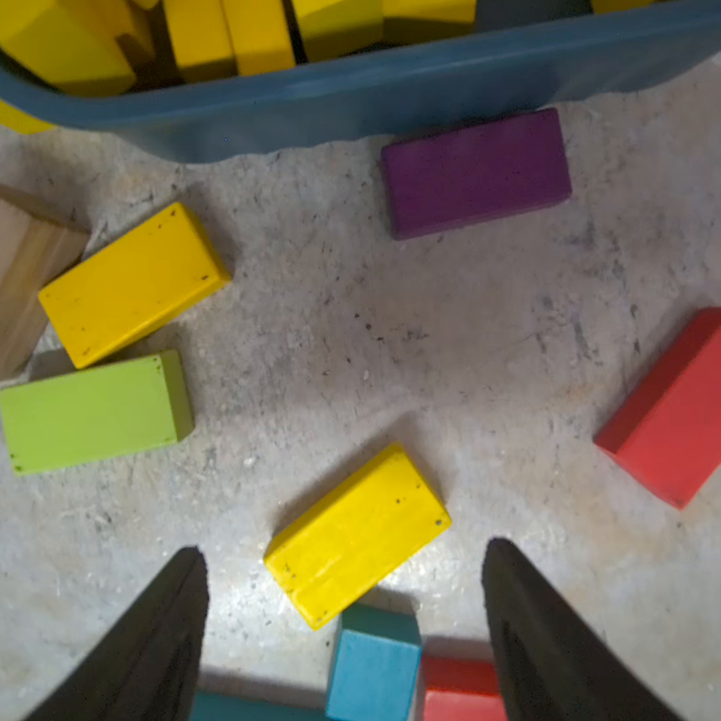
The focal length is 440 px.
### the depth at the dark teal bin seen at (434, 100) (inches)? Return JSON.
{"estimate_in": 4.9}

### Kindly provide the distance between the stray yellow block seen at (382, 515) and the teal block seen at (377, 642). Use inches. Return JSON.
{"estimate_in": 1.6}

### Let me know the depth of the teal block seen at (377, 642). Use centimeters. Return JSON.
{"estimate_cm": 14.8}

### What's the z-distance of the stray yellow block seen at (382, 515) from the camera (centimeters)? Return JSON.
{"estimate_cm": 14.8}

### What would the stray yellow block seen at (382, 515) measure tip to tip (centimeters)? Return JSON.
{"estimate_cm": 5.9}

